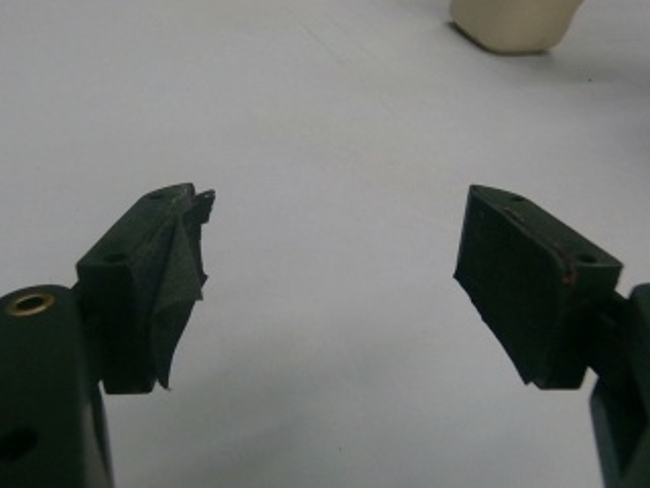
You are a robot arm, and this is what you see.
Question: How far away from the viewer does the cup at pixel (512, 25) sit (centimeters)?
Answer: 34.6 cm

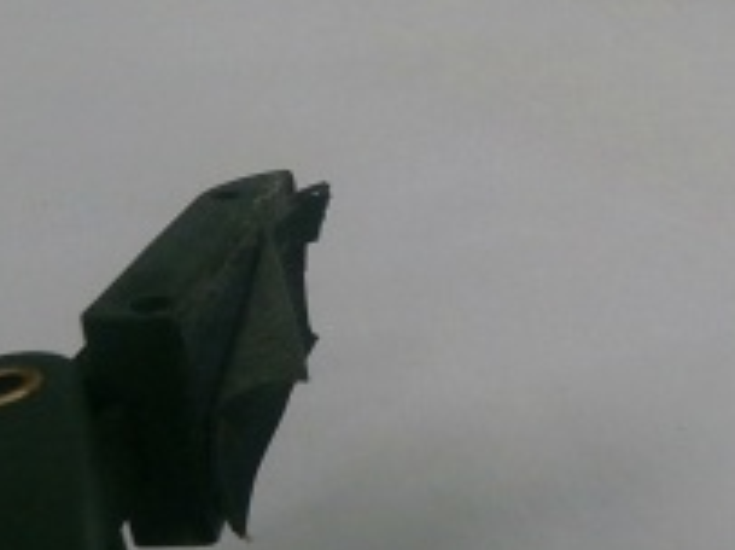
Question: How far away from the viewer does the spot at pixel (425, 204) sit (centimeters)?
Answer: 19.7 cm

